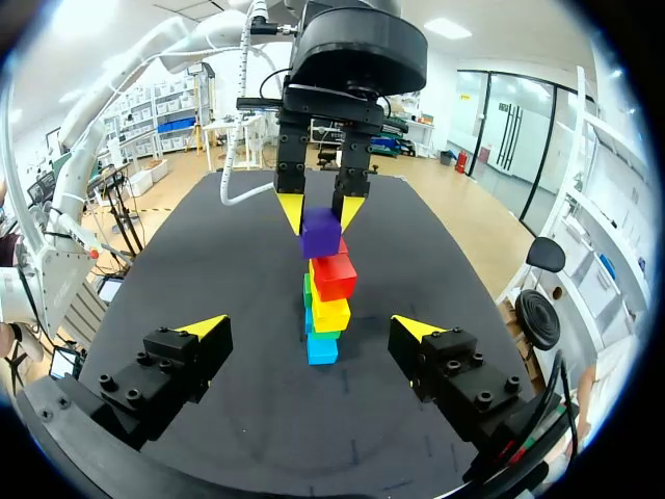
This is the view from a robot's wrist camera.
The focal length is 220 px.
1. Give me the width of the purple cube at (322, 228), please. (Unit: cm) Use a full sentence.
The width across the purple cube at (322, 228) works out to 3.3 centimeters.
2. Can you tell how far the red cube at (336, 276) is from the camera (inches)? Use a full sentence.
The red cube at (336, 276) lies at roughly 7.4 inches from the camera.
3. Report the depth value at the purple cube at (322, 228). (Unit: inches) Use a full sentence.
Along the camera's viewing axis, the purple cube at (322, 228) is 6.9 inches out.
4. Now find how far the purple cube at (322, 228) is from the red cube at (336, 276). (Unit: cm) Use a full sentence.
The direct distance between the red cube at (336, 276) and the purple cube at (322, 228) works out to 4.3 centimeters.
